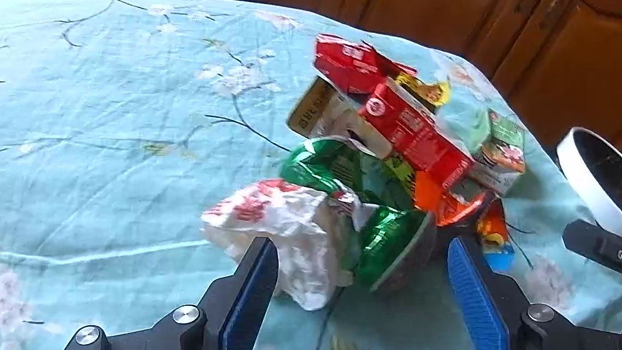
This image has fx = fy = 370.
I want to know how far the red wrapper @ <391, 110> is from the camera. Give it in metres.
0.248 metres.

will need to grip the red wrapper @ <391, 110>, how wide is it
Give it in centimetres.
3.3 centimetres.

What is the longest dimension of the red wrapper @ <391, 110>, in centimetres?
8.4 centimetres.

